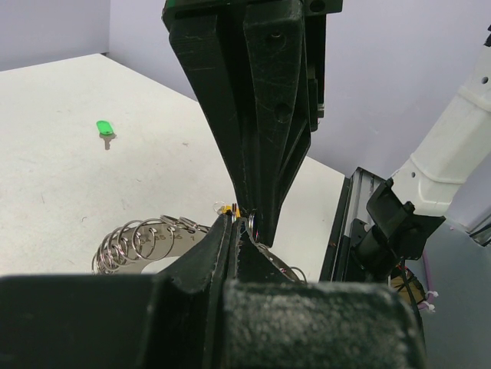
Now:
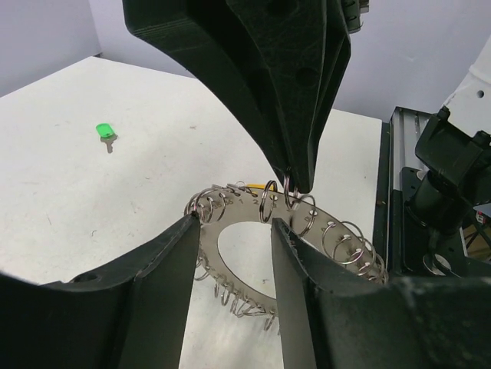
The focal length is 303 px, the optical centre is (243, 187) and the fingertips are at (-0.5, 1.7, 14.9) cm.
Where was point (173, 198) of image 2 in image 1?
[160, 204]
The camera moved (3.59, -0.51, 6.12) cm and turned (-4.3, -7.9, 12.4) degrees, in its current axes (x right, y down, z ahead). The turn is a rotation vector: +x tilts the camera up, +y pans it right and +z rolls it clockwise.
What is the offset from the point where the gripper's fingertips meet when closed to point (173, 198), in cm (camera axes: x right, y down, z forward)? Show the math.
In image 1: (160, 204)
Lens distortion: small
Corrected for the turn = (160, 204) rotated by (4.3, 7.9, -12.4) degrees = (206, 194)
Disparity in x = 206 - 173 = 33 px
Pixels from centre = 206 - 243 = -37 px
Depth = (focal length * move right - pixels from centre * move ahead) / disparity = (303 * 3.59 - (-37) * 6.12) / 33 = (1087.77 - (-226.44)) / 33 = 1314.21 / 33 = 39.8 cm
Right of the camera = (x - centre x) * depth / focal length = (173 - 243) * 39.8 / 303 = -9.2 cm
Down from the camera = (y - centre y) * depth / focal length = (198 - 187) * 39.8 / 303 = 1.4 cm
Offset = (right, down, depth) - fingertips = (-9.2, 1.4, 39.8) - (-0.5, 1.7, 14.9) = (-8.7, -0.3, 24.9) cm
Between the fingers? no
